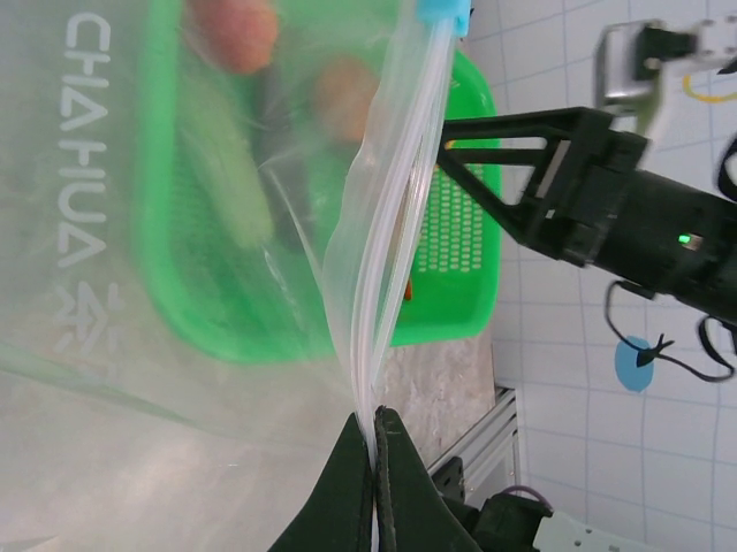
<question>How much depth separates the point at column 104, row 93 from the point at column 324, row 422?
Options: 119.8 centimetres | 29.2 centimetres | 59.1 centimetres | 14.4 centimetres</question>
<answer>14.4 centimetres</answer>
<question>Is the point at column 537, row 393 nearer to the camera than the point at column 147, row 368, or the other way round?
Options: the point at column 537, row 393 | the point at column 147, row 368</question>
<answer>the point at column 147, row 368</answer>
<question>Give the 3D distance separating the point at column 63, row 140 and the point at column 463, row 389.
Options: 53.8 centimetres | 140.8 centimetres | 87.0 centimetres</question>
<answer>53.8 centimetres</answer>
<question>Does the point at column 666, row 497 appear closer to the camera than the point at column 63, row 140 in this picture?
Options: No | Yes</question>
<answer>No</answer>
<question>How far away does the point at column 463, row 389 sit from the point where this was shot?
Options: 153.1 centimetres | 98.1 centimetres | 239.0 centimetres | 62.9 centimetres</question>
<answer>62.9 centimetres</answer>
<question>Work out how far the point at column 324, row 422 is from the point at column 666, row 497.
Options: 57.0 centimetres | 334.9 centimetres | 102.9 centimetres | 185.6 centimetres</question>
<answer>57.0 centimetres</answer>
